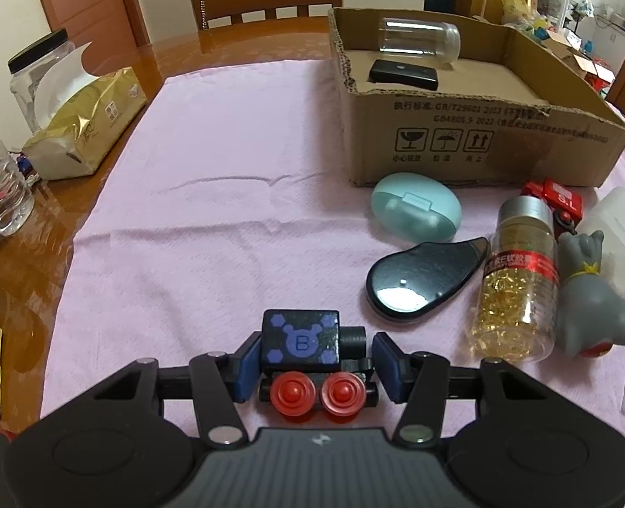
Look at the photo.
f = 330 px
Q1. Point to a mint egg case. It may not be in the frame, in which case answer 'NOT_FOUND'.
A1. (416, 207)

Q2. Point to a capsule bottle. It may not be in the frame, in which case answer 'NOT_FOUND'.
A2. (521, 283)

Q3. At which pixel can you see a black case, and how far away, in centimeters? It may not be in the frame, in which case answer 'NOT_FOUND'.
A3. (403, 76), 27.0 cm

